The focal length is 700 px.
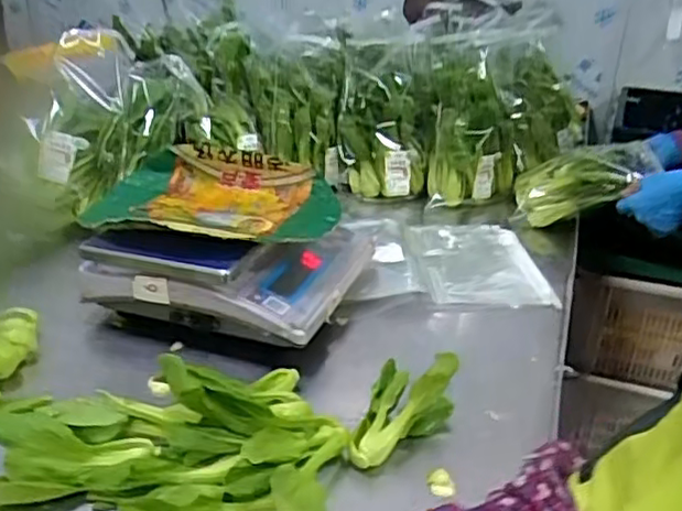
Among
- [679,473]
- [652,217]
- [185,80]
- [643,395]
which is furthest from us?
[643,395]

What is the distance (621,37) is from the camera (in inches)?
81.44

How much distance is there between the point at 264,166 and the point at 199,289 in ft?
0.778

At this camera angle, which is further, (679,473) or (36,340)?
(36,340)

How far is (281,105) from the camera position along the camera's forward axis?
4.095 feet

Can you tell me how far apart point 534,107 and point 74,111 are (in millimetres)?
844

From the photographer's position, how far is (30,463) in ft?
2.005

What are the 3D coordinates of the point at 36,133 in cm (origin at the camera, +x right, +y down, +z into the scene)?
(-44.8, -17.9, 101.9)

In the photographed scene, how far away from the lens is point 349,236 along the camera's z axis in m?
1.011

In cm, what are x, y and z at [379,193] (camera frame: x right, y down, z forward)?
(6.9, -11.2, 127.4)

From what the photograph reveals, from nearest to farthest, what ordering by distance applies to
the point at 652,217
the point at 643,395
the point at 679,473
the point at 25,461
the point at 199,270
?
the point at 679,473 < the point at 25,461 < the point at 199,270 < the point at 652,217 < the point at 643,395

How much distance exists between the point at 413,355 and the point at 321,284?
146mm

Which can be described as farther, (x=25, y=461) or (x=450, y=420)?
(x=450, y=420)

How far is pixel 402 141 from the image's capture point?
50.92 inches

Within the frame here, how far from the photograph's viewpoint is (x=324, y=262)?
0.931 metres

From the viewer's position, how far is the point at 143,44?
128.9 cm

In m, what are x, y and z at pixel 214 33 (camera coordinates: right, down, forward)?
(-0.256, -0.448, 1.410)

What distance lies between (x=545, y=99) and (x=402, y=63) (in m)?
0.288

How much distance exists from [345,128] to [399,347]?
0.525 metres

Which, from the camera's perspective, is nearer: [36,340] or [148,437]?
[148,437]

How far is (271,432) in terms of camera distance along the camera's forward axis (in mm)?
661

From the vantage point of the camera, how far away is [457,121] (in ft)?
4.228

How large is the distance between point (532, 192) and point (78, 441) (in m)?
0.834
